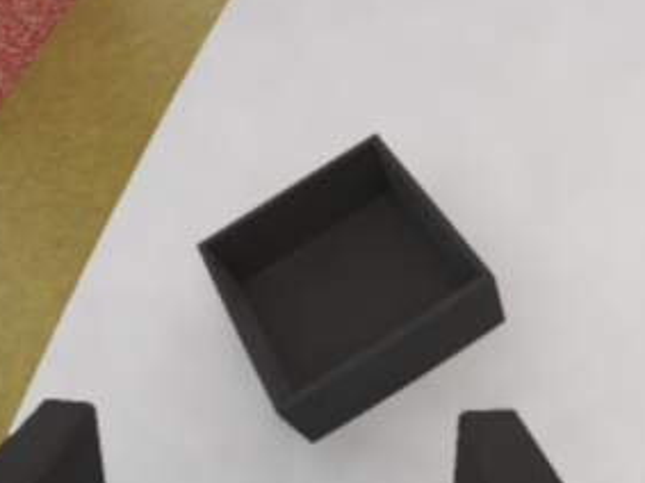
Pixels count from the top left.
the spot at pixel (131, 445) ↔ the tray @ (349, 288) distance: 0.124 m
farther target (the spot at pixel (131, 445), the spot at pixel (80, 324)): The spot at pixel (80, 324)
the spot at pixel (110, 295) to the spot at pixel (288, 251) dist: 0.103 m
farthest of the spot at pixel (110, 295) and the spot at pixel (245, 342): The spot at pixel (110, 295)
